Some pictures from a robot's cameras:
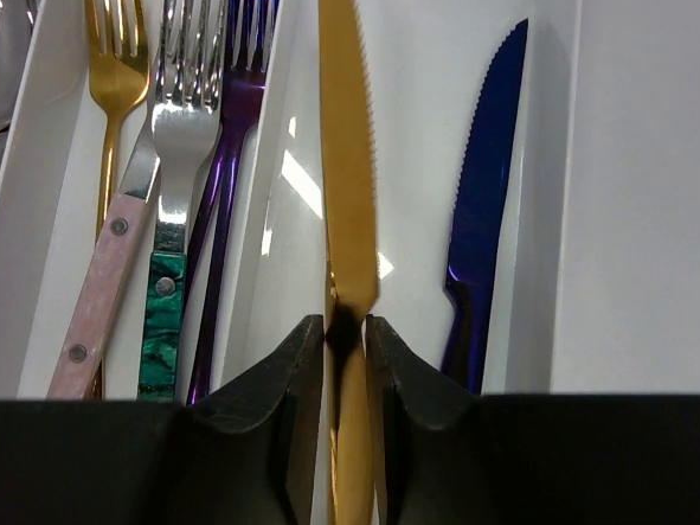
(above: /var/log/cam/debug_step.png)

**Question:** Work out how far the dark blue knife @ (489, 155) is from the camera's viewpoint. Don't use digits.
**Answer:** Seven inches.

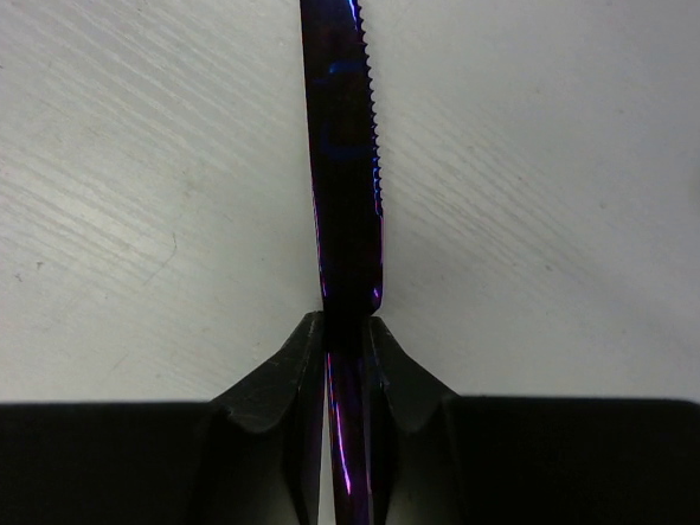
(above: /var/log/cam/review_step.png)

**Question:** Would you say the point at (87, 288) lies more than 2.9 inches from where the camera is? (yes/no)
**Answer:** Yes.

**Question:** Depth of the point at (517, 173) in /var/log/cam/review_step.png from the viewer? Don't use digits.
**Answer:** Six inches.

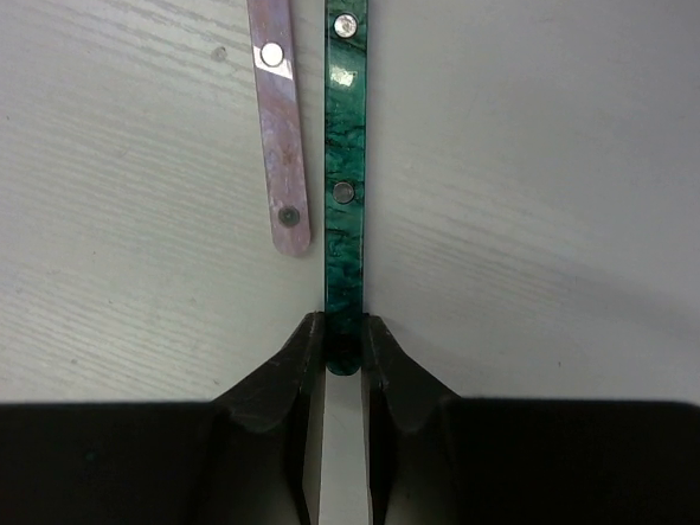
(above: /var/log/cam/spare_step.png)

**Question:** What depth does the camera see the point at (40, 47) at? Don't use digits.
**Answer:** Five inches.

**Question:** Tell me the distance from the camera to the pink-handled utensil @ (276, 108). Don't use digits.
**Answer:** Five inches.

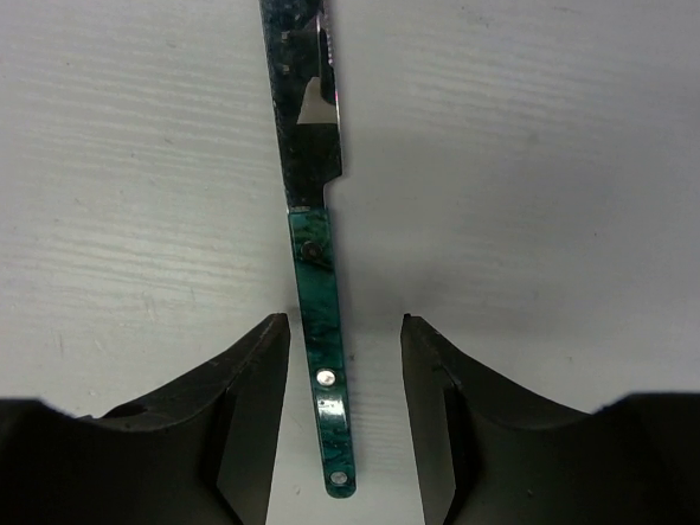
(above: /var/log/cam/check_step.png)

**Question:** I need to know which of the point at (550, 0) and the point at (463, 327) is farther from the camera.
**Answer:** The point at (463, 327).

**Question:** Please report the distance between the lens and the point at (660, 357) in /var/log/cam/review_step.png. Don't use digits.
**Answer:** Seven inches.

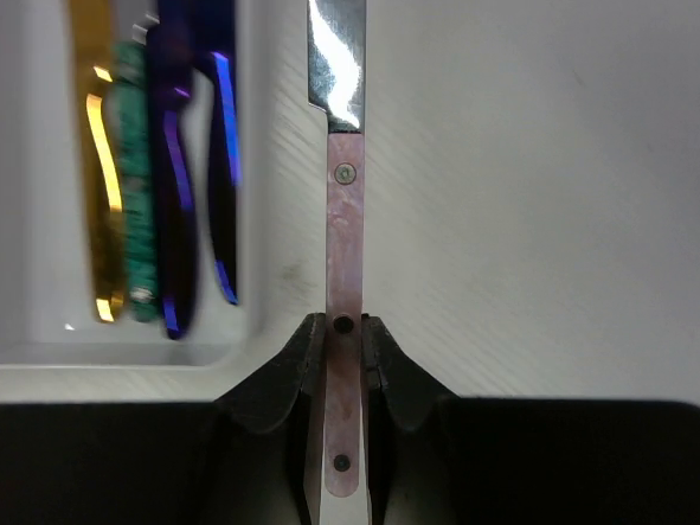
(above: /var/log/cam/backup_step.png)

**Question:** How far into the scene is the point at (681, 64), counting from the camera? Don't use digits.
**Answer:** Eight inches.

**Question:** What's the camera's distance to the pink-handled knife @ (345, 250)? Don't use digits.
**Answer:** Six inches.

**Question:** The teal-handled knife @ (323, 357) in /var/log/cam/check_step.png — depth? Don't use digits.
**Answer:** Six inches.

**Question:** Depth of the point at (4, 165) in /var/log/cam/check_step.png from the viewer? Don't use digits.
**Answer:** Five inches.

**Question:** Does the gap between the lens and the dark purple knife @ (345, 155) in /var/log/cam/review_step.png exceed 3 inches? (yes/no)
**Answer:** Yes.

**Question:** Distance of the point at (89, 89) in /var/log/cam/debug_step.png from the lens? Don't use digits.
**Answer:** Seven inches.

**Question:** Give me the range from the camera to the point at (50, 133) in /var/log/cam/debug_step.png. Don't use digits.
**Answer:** Seven inches.

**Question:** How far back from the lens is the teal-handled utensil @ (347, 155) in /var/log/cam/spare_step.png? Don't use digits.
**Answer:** Five inches.

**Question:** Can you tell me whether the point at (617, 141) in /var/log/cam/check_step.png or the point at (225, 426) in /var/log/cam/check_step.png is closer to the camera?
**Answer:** The point at (225, 426) in /var/log/cam/check_step.png.

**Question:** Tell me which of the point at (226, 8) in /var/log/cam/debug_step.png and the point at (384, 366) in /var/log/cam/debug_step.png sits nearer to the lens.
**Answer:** The point at (384, 366) in /var/log/cam/debug_step.png.

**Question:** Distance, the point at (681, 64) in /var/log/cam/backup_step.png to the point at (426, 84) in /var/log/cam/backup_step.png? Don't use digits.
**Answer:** Four inches.

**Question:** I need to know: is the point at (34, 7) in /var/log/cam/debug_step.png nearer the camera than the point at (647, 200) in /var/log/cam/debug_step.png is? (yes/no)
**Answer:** Yes.

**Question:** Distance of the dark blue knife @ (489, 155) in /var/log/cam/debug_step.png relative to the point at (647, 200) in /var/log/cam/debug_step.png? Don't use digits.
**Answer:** Three inches.

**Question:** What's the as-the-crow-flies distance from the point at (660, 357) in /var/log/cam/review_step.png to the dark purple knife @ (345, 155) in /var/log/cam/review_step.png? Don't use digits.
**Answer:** Five inches.

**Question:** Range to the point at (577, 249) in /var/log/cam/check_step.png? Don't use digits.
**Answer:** Six inches.

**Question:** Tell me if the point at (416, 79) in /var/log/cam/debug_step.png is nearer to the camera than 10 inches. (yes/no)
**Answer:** Yes.

